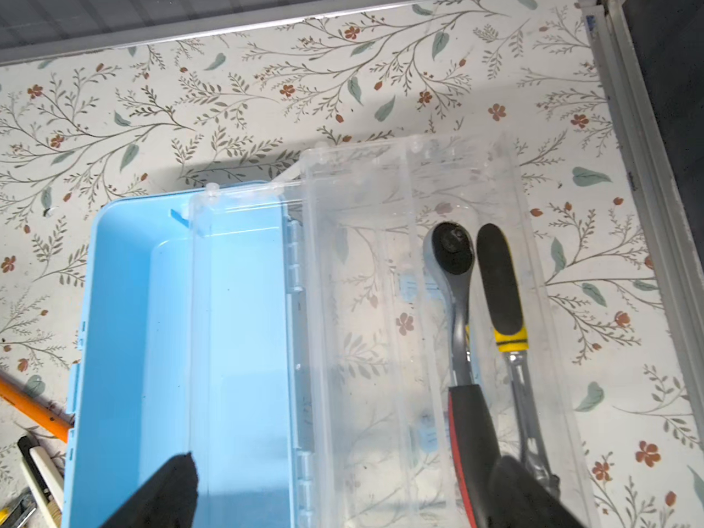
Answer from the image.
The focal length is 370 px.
Look at the blue box at (132, 344). Is the ratchet at (462, 333) farther from the camera than that, or closer? Answer: closer
which way must the black-handled driver at (497, 281) travel sideways to end up centred in the photo? Answer: left
Would a rightward motion of the gripper carry it away from the blue box at (132, 344)? (Y/N) Answer: Y.
If the robot picked up the blue box at (132, 344) and set it down at the black-handled driver at (497, 281), would the object move farther from the camera or closer to the camera? Answer: closer
